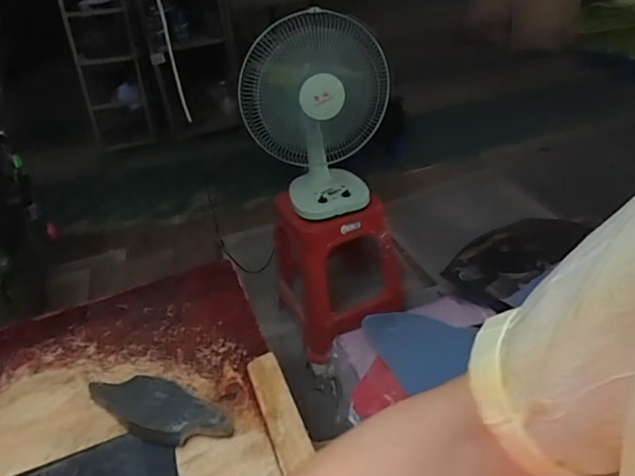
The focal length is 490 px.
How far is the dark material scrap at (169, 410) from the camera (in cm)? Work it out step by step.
Edge pixels: (89, 384), (232, 434)
Real span ≈ 16.2 cm
Span in the image = √((232 - 89)² + (434 - 384)²) = 151 px
Depth = focal length · real span / span in the image = 490 · 16.2 / 151 = 52.6 cm
